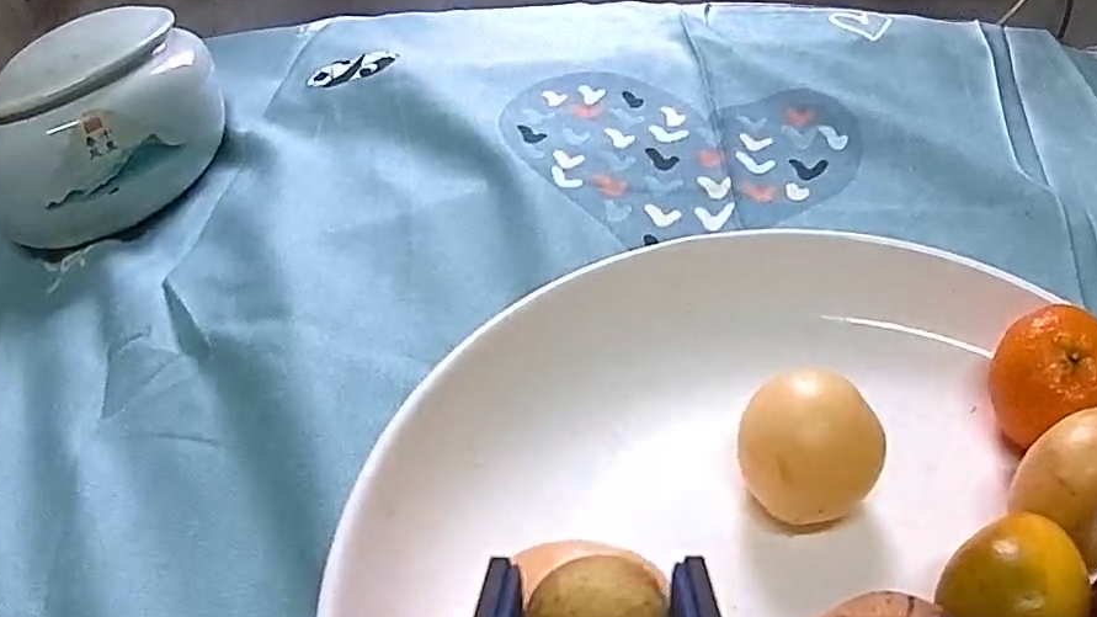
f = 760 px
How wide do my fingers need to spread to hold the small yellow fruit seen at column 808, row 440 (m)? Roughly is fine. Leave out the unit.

0.04

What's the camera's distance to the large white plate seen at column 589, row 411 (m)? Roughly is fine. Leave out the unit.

0.21

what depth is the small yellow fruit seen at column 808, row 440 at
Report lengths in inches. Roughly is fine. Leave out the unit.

7

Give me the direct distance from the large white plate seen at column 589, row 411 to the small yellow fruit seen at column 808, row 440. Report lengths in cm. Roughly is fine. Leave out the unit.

6

